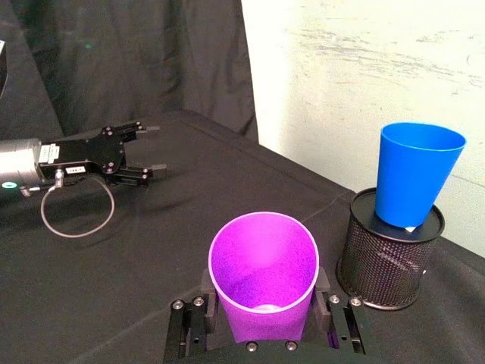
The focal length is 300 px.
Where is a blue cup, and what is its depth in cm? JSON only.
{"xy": [420, 153], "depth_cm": 22.7}
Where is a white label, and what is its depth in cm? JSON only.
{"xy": [71, 170], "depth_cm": 37.2}
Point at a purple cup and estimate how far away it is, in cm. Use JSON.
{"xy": [263, 254], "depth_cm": 17.5}
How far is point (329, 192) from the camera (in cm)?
49.4
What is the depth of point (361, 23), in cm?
66.2
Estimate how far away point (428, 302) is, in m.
0.311
